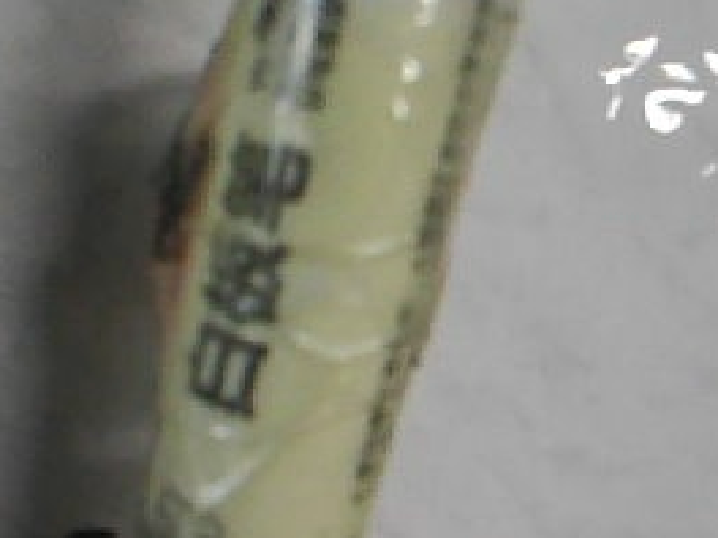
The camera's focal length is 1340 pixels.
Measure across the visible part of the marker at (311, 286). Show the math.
True size ~ 1.7 cm
Edge pixels: (184, 251), (430, 320)
Size in pixels = sqrt((430 - 184)**2 + (320 - 251)**2) = 255 px
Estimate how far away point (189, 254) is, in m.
0.09
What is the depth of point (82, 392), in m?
0.12
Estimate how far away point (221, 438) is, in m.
0.09
